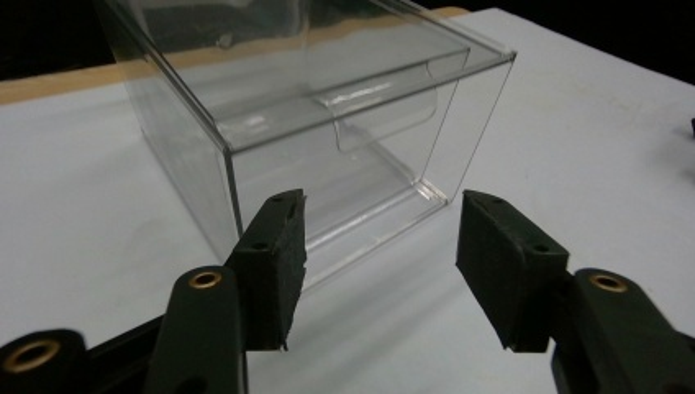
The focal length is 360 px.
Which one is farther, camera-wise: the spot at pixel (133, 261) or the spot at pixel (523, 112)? The spot at pixel (523, 112).
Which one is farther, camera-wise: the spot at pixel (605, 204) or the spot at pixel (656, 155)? The spot at pixel (656, 155).
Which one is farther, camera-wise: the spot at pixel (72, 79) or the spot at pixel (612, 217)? The spot at pixel (72, 79).
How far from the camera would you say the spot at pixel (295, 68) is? About 0.327 meters.
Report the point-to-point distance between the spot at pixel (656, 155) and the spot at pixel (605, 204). About 0.115 meters.
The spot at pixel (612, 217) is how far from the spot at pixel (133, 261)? About 0.326 meters.
